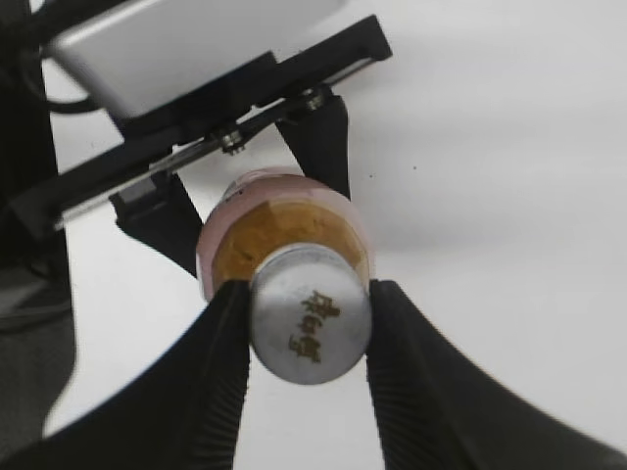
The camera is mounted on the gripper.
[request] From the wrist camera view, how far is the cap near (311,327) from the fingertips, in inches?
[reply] 1.0in.
